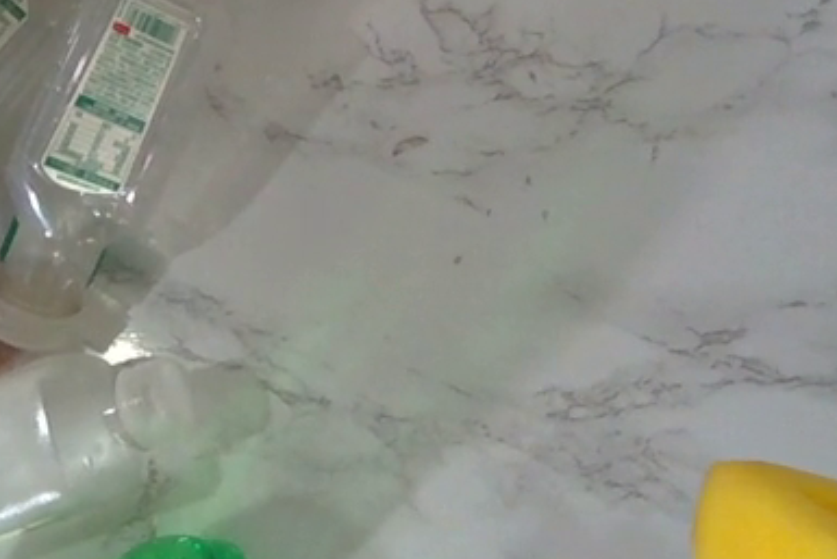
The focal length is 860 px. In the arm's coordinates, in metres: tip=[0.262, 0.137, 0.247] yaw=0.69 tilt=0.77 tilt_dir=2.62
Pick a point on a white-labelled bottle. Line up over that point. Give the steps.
White-labelled bottle: pixel (61, 442)
Spot straight below the gripper: (517, 442)
Gap right in the picture ≈ -0.162 m
Gap up in the picture ≈ -0.001 m
Picture right, in the arm's axes = (cos(yaw), sin(yaw)) = (cos(0.69), sin(0.69)) = (0.771, 0.637)
Picture up, in the arm's axes = (-sin(yaw), cos(yaw)) = (-0.637, 0.771)
Move = gap right × picture right + gap up × picture up = -0.162 × (0.771, 0.637) + (-0.001) × (-0.637, 0.771) = (-0.124, -0.104) m
New position = tip + move = (0.262, 0.137) + (-0.124, -0.104) = (0.138, 0.033) m
Length of the move = √((-0.124)² + (-0.104)²) = 0.162 m
Lined up already (within 0.02 m)? 0.162 ≥ 0.02, so no
